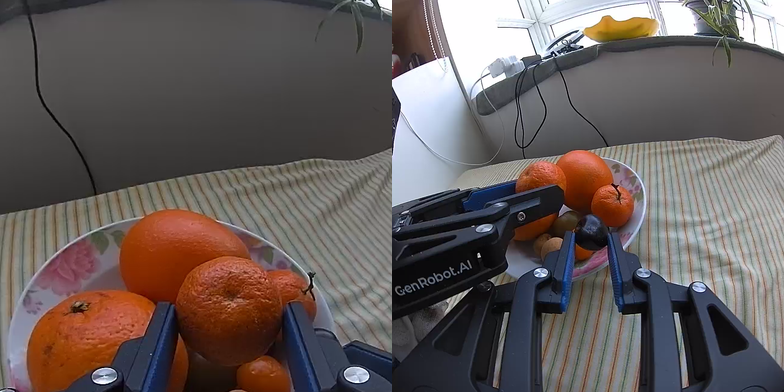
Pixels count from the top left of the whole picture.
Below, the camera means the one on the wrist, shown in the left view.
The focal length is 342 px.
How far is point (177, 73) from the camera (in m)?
0.387
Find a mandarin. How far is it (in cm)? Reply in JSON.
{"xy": [230, 318], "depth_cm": 10.4}
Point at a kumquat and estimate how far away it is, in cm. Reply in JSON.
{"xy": [263, 379], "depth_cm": 14.7}
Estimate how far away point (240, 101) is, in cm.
44.9
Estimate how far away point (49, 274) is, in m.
0.181
